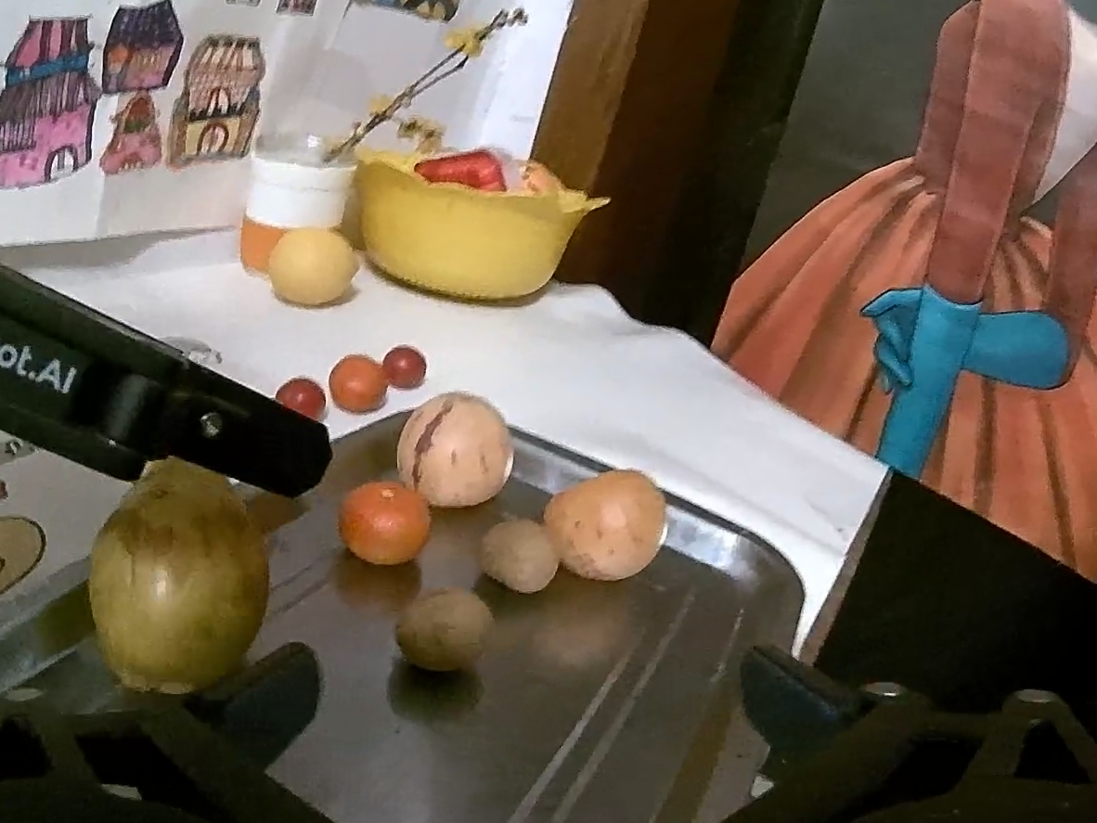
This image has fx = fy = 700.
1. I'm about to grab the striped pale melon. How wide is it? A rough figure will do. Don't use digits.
five centimetres
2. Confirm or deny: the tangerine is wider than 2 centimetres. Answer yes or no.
yes
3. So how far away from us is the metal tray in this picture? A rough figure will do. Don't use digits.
twenty-three centimetres
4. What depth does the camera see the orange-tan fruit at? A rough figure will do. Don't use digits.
twenty-five centimetres
